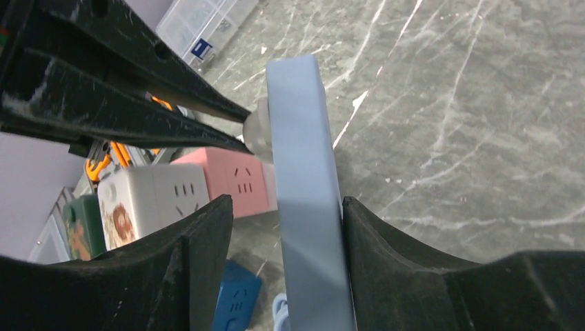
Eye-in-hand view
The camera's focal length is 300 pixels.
1. What distance along the pointing axis separates the jaws from the pink cube?
A. 7.5 centimetres
B. 11.0 centimetres
A
2. how much to nudge the hand left or right for the pink cube
A. right: 4.9 centimetres
B. left: 4.9 centimetres
B
3. Do you know how far the fingertips are from the long white socket strip?
A. 11.9 centimetres
B. 3.5 centimetres
C. 6.5 centimetres
D. 1.9 centimetres
D
